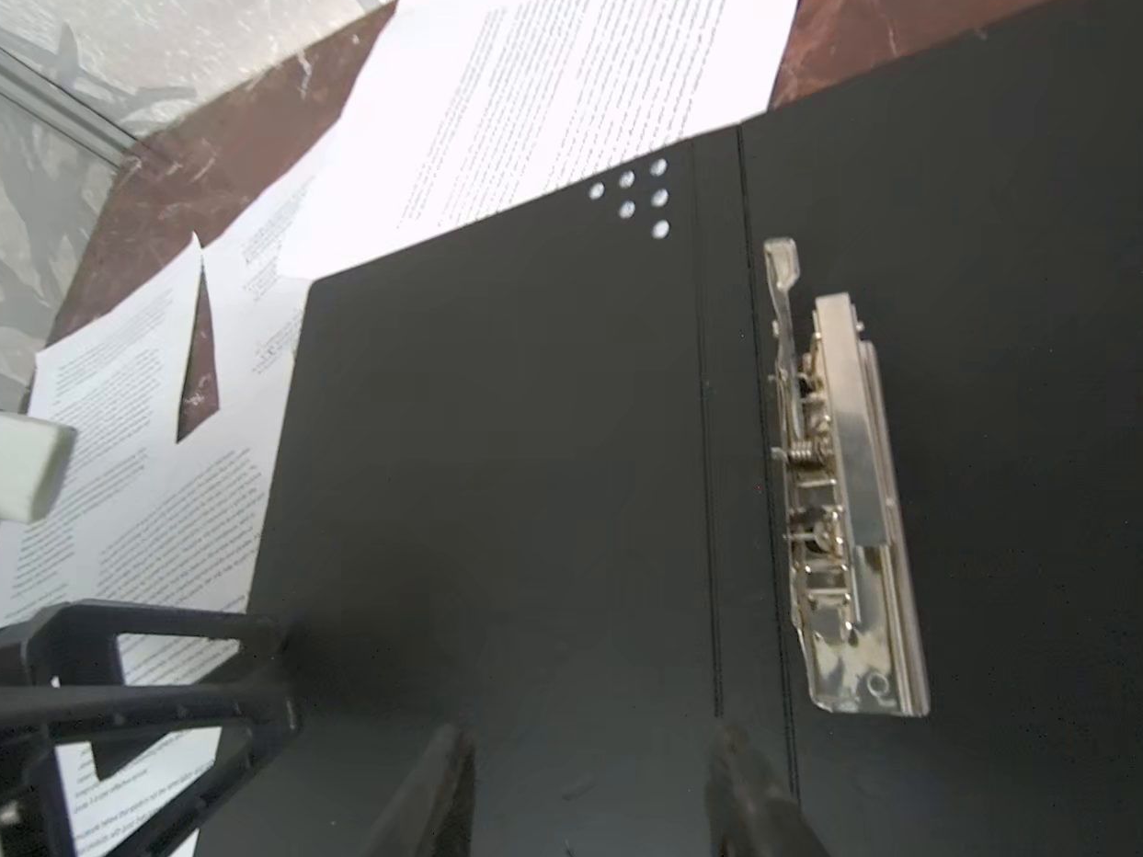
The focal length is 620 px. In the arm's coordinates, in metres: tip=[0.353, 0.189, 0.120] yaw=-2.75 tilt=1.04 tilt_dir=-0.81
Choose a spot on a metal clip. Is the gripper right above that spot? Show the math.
Metal clip: pixel (854, 614)
Spot straight below the gripper: (765, 744)
Error right in the picture ≈ 0.030 m
Error up in the picture ≈ 0.030 m
Picture right, in the arm's axes = (cos(yaw), sin(yaw)) = (cos(-2.75), sin(-2.75)) = (-0.924, -0.382)
Picture up, in the arm's axes = (-sin(yaw), cos(yaw)) = (0.382, -0.924)
Move = error right * picture right + error up * picture up = 0.030 * (-0.924, -0.382) + 0.030 * (0.382, -0.924) = (-0.016, -0.039) m
Target = tip + move = (0.353, 0.189) + (-0.016, -0.039) = (0.337, 0.150) m
Length of the move = sqrt((-0.016)^2 + (-0.039)^2) = 0.042 m
Lined up (within 0.02 m)? 0.042 >= 0.02, so no
